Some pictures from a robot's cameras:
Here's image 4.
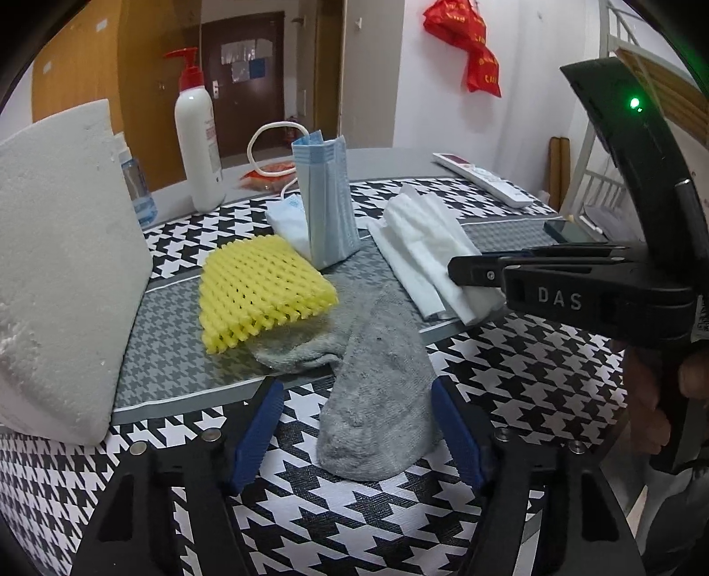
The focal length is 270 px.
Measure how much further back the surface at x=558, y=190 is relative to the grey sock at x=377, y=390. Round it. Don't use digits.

one hundred forty-seven centimetres

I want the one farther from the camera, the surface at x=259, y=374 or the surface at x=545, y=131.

the surface at x=545, y=131

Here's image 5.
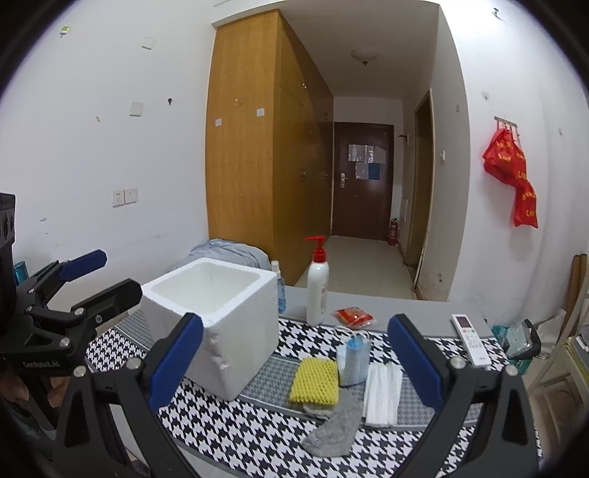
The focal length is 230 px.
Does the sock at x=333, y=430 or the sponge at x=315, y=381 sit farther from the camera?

the sponge

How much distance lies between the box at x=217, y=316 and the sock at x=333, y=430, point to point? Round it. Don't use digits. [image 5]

twenty-two centimetres

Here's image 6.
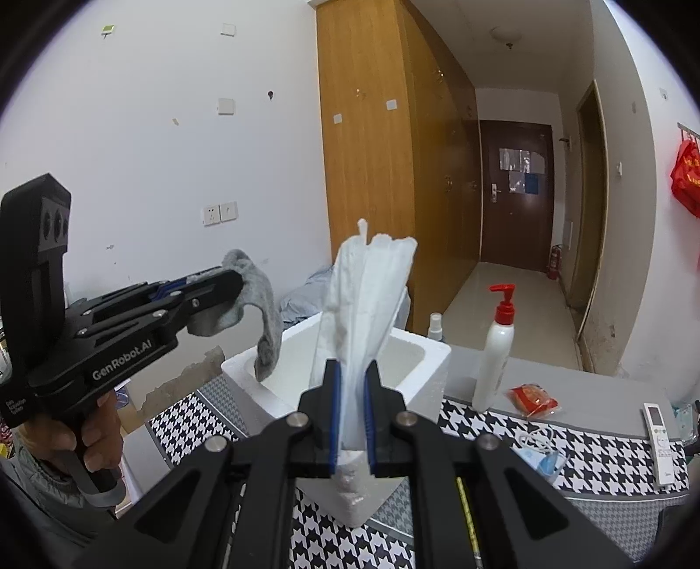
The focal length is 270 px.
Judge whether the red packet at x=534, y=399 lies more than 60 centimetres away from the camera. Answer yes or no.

no

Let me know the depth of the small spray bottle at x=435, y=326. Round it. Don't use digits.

forty centimetres

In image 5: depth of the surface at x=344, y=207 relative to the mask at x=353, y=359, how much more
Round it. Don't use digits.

three hundred fifty-four centimetres

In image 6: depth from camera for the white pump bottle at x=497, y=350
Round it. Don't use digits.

thirty-two centimetres

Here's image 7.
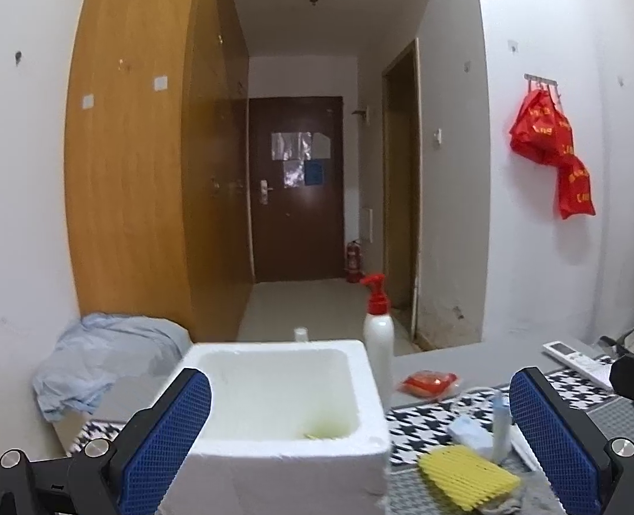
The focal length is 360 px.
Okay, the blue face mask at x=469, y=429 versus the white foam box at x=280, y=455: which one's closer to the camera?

the white foam box

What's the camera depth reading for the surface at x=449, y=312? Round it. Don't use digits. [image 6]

two hundred twenty-five centimetres

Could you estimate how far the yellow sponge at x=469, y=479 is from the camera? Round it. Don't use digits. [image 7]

twenty-nine centimetres

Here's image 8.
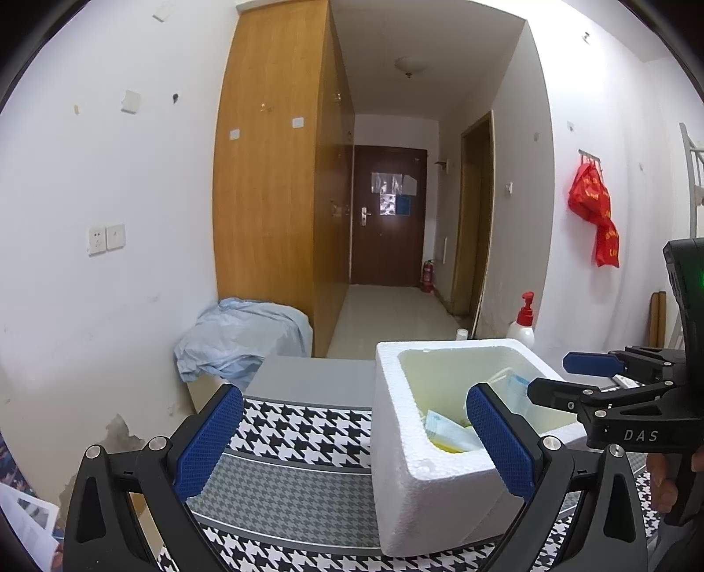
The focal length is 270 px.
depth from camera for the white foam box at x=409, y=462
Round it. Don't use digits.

fourteen centimetres

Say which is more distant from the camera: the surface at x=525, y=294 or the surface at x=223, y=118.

the surface at x=223, y=118

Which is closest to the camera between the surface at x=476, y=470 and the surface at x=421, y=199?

the surface at x=476, y=470

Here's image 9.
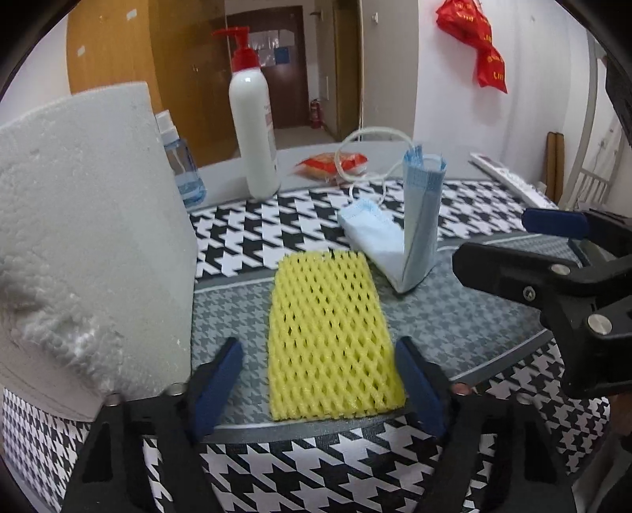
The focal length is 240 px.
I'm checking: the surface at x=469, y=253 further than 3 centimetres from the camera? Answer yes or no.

yes

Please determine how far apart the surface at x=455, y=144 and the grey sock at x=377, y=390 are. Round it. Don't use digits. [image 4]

one hundred fifty-six centimetres

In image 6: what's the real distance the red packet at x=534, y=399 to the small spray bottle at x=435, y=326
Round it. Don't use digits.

twenty-one centimetres

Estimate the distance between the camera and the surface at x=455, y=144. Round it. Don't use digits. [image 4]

one hundred twenty-four centimetres

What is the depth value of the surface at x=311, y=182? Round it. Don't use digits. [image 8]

one hundred twenty-four centimetres

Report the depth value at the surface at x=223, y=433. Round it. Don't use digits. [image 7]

thirty-six centimetres

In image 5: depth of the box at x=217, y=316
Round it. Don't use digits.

twenty-five centimetres

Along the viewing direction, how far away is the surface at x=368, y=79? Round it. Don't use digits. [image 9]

one hundred thirty-two centimetres

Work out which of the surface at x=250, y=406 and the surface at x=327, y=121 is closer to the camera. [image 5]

the surface at x=250, y=406

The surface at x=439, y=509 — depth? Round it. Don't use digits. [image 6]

four centimetres

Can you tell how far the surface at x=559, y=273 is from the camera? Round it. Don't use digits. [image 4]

seven centimetres

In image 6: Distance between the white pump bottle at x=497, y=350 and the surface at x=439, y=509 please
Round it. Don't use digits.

thirty-two centimetres

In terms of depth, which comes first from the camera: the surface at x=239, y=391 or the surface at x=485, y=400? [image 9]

the surface at x=485, y=400

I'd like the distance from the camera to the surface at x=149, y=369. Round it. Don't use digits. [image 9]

nine centimetres

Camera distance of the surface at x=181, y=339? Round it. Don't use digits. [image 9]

thirteen centimetres

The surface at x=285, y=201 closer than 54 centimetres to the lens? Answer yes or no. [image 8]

no

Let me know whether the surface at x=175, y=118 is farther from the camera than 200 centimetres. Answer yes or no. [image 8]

no

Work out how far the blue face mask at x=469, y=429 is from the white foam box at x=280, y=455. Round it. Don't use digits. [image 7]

thirty centimetres

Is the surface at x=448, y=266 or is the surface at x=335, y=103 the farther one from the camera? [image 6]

the surface at x=448, y=266

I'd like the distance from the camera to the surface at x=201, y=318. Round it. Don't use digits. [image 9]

sixteen centimetres

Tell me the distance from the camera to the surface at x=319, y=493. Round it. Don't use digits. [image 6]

twenty-one centimetres

